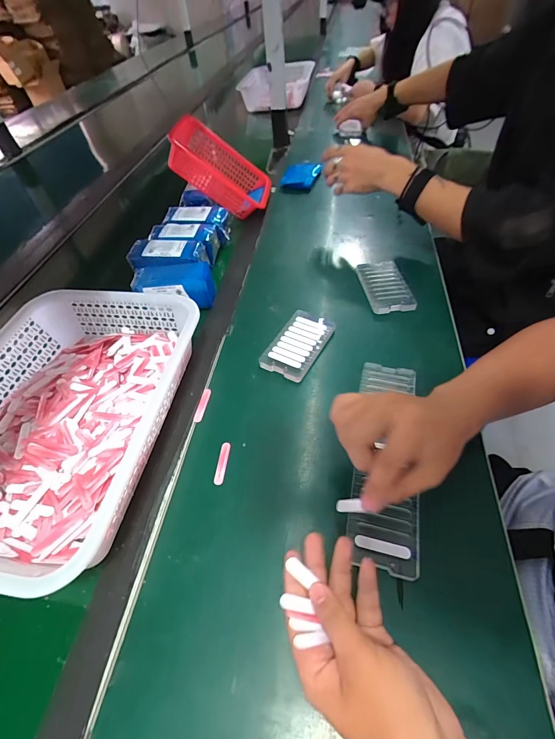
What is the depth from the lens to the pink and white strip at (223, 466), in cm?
39.6
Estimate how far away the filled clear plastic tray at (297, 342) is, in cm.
50.3
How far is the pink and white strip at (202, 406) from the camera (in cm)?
44.9
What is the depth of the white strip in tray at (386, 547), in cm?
32.3
